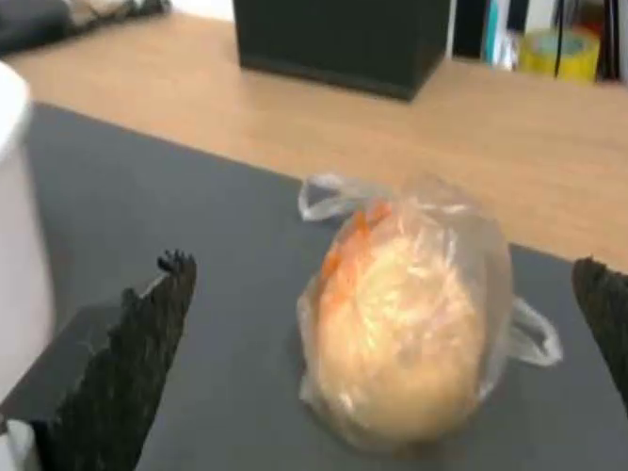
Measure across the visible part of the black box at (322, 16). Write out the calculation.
Actual size ≈ 23.5 cm
Edges: (233, 16), (451, 16)
Size in the image = 451 - 233 = 218 px
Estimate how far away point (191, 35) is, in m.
0.606
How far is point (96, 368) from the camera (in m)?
0.080
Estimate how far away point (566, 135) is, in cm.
38.9
